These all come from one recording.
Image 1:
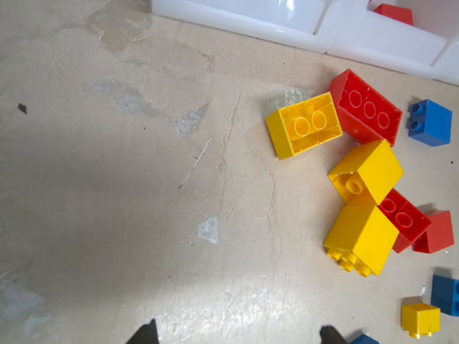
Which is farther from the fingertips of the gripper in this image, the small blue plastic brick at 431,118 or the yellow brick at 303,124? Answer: the small blue plastic brick
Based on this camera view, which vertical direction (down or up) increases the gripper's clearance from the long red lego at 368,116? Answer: down
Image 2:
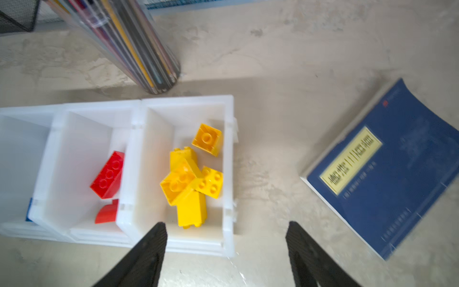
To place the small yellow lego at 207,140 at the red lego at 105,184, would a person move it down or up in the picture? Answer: down
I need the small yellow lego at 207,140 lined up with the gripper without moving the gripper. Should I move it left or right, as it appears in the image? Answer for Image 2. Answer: right
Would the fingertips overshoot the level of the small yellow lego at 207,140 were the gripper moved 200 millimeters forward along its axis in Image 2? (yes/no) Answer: yes
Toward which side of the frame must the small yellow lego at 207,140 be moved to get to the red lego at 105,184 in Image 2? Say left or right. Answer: left
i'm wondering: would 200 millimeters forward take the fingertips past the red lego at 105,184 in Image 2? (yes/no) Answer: yes
